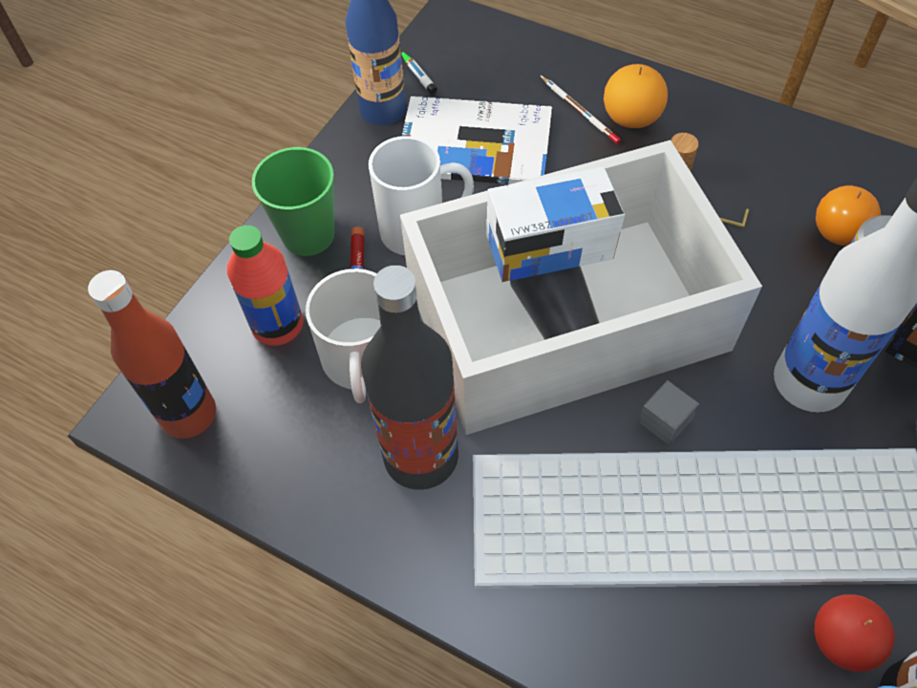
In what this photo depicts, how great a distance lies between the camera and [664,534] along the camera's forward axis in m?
0.833

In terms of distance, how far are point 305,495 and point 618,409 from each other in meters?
0.329

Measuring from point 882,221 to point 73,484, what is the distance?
1349 mm

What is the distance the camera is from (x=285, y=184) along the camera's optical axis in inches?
40.01

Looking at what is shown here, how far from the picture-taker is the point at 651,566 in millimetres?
818

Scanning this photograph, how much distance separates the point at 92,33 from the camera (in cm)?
218.8

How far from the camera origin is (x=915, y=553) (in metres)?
0.817

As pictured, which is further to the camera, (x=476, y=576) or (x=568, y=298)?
(x=568, y=298)

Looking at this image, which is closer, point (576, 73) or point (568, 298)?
point (568, 298)

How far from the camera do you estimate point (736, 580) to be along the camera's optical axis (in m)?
0.812

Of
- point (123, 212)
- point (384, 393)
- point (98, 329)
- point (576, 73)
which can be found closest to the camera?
point (384, 393)

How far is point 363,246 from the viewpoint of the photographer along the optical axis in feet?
3.363

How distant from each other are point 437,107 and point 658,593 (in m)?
0.651

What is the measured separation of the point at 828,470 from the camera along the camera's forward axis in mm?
861

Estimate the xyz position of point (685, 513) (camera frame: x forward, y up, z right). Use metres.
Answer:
(0.846, -0.161, 0.215)

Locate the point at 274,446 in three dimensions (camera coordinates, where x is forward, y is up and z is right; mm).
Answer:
(908, -104, -187)

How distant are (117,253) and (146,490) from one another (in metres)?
0.541
